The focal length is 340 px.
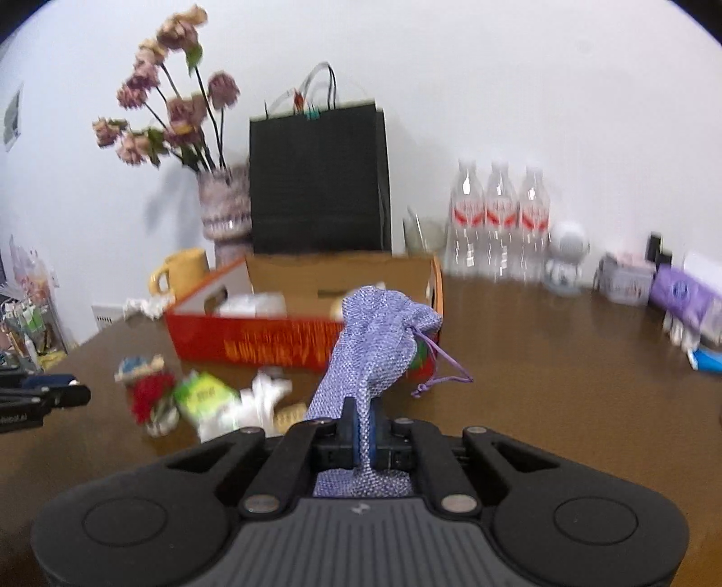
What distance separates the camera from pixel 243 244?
0.661 meters

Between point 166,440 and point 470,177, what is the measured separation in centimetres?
60.3

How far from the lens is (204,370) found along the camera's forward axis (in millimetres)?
374

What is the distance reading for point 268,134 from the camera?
52.8 cm

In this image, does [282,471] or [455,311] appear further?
[455,311]

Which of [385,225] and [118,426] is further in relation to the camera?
[385,225]

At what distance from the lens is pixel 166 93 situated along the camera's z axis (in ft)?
2.033

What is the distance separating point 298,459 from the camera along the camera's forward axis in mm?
73

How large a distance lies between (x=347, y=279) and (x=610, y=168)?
572mm

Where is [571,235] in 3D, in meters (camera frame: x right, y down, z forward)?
(0.376, -0.161, 0.503)

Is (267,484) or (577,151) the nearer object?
(267,484)

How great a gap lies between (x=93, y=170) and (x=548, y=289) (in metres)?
1.381

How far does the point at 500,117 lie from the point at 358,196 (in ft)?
1.051

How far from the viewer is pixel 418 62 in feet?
1.610

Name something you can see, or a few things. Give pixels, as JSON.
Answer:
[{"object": "purple pouch", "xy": [377, 343]}]

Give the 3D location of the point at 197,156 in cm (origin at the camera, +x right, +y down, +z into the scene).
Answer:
(-33.8, -34.5, 56.6)

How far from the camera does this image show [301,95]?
1.700 feet

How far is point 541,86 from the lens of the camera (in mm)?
447
